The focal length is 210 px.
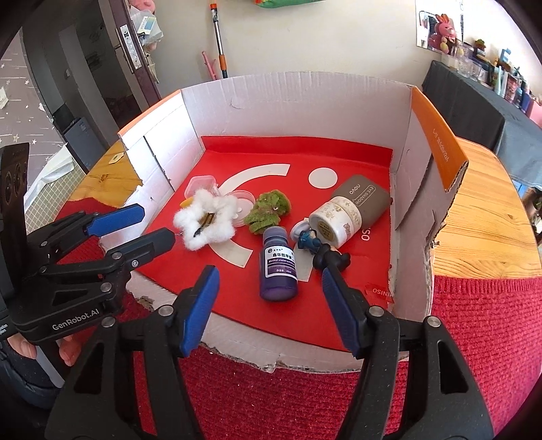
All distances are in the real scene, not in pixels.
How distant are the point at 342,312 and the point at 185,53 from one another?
152.3cm

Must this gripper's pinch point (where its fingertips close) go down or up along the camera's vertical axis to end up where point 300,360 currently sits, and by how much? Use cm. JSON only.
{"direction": "down", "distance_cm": 3.7}

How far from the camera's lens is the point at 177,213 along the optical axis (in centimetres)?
19.0

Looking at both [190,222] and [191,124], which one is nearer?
[190,222]

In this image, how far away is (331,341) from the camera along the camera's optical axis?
0.120 meters

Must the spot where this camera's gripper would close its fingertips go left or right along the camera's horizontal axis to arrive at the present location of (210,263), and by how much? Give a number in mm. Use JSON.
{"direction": "left", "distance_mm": 55}

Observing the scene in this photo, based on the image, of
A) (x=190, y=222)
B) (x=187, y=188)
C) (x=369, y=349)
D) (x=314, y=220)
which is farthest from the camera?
(x=187, y=188)

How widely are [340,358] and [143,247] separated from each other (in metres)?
0.148

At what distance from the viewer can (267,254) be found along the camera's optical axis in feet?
0.496

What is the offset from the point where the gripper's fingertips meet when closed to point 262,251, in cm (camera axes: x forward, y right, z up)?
(3.1, -0.7, 0.9)

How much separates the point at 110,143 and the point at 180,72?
5.449 ft

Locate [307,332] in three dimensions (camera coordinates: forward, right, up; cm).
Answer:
(12.9, 2.7, -8.2)

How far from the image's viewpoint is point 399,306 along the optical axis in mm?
117

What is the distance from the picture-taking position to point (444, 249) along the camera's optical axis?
0.500 ft

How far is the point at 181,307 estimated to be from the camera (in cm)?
7.6

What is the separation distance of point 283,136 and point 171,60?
4.677 feet

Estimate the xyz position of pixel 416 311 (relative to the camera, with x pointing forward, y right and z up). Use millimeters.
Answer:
(91, 87, -57)

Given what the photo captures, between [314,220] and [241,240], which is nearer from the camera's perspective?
[314,220]

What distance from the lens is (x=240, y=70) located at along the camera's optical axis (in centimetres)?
103.1

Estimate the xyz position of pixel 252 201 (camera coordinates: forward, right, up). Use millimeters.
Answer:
(213, -18, 15)

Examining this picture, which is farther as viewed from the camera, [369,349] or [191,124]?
[191,124]

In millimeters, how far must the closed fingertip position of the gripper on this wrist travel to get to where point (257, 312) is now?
42

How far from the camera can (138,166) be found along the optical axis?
20.1 cm

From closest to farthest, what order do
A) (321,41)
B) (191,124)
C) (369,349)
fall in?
(369,349), (191,124), (321,41)

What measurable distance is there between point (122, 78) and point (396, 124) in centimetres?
400.2

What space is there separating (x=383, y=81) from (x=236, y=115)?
0.178 metres

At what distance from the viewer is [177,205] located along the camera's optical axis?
23.9 cm
